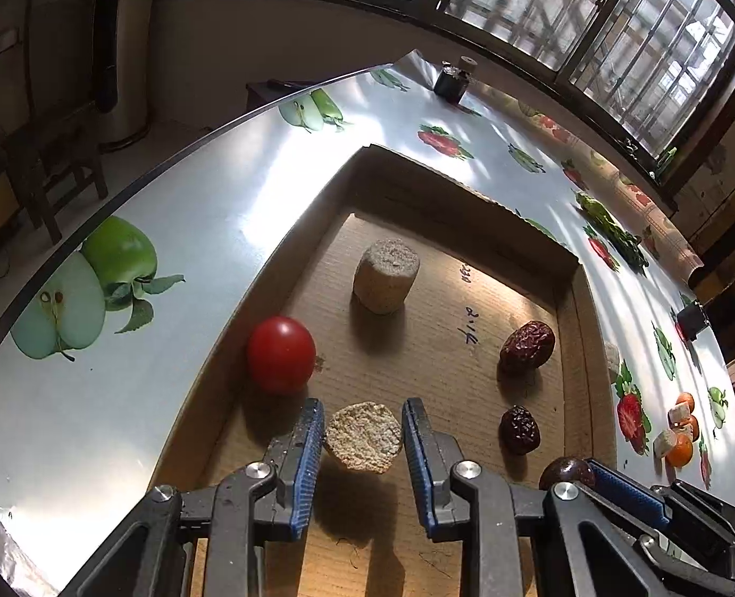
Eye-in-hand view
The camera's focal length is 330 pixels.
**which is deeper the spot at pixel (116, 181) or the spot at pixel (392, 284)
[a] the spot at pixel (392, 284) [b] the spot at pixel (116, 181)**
[b] the spot at pixel (116, 181)

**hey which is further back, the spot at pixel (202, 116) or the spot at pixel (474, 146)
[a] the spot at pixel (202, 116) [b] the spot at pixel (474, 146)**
[a] the spot at pixel (202, 116)

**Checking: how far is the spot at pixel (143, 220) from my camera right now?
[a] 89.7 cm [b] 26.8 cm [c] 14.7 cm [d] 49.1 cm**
[c] 14.7 cm

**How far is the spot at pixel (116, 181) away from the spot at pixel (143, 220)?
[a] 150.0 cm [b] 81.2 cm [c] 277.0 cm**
[a] 150.0 cm

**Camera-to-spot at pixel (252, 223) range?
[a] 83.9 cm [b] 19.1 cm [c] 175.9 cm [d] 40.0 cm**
[b] 19.1 cm

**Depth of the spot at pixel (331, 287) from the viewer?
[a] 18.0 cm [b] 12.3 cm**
[a] 18.0 cm

